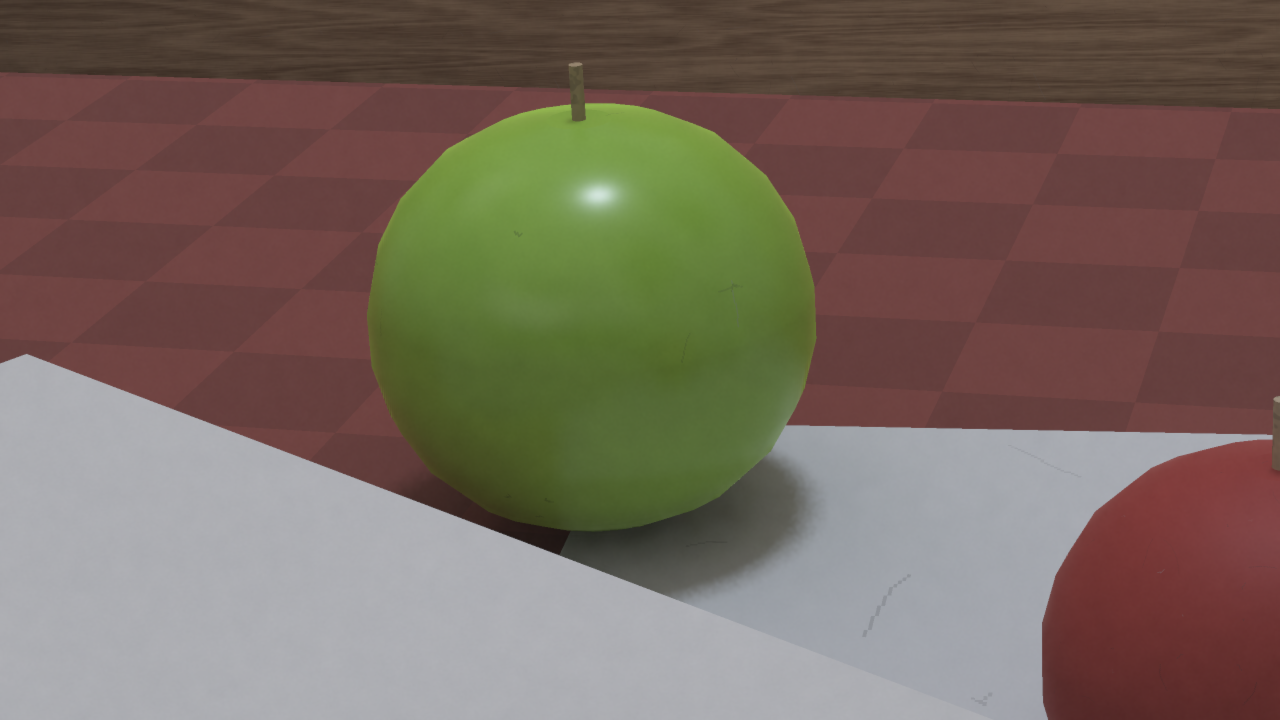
estimated depth of the surface at (632, 675) (centimetres): 38.3
distance camera to the surface at (1261, 586) (centimetres): 39.5
the surface at (249, 516) camera range (centimetres): 43.6
range the surface at (249, 516) to the surface at (641, 342) (centimetres): 9.5
distance camera to the surface at (641, 342) (centimetres): 50.7
depth margin the surface at (1054, 109) over the surface at (1034, 616) (centimetres): 27.5
